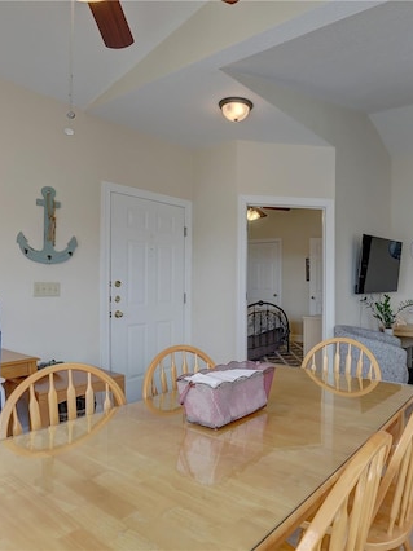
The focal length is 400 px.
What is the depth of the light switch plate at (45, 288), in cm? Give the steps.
Edge pixels: (33, 289), (60, 289)
Actual size ~ 20.8 cm
Size in pixels = 60 - 33 = 27 px
Distance = focal length * actual size / size in pixels = 400 * 20.8 / 27 = 308.1 cm
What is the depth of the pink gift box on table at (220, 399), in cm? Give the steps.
Edge pixels: (178, 399), (274, 370)
Actual size ~ 34.8 cm
Size in pixels = sqrt((274 - 178)**2 + (399 - 370)**2) = 100 px
Distance = focal length * actual size / size in pixels = 400 * 34.8 / 100 = 139.2 cm
